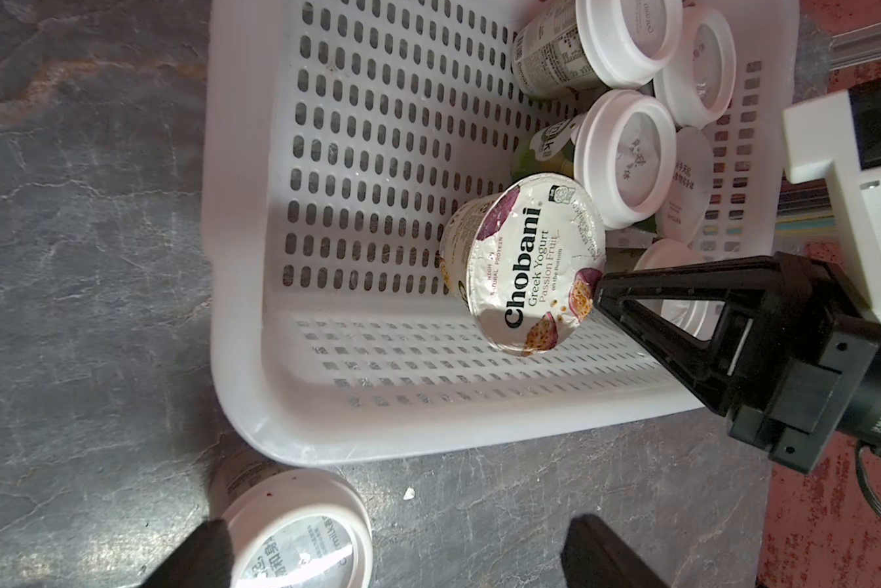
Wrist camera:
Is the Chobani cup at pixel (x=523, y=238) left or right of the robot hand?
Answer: Right
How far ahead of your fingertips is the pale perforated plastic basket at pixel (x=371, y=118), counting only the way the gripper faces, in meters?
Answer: 0.202 m
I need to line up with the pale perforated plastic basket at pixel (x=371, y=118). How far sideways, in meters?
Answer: Left 0.016 m
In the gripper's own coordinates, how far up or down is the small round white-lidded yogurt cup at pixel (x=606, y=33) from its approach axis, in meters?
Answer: Up 0.095 m
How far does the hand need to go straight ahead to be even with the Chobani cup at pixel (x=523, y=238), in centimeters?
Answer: 16.2 cm
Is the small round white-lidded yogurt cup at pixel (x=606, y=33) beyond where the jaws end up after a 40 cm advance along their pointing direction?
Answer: Nope
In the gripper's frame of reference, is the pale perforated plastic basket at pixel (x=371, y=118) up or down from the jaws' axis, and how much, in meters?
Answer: Up 0.056 m
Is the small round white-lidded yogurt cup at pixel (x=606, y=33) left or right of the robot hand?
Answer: Right
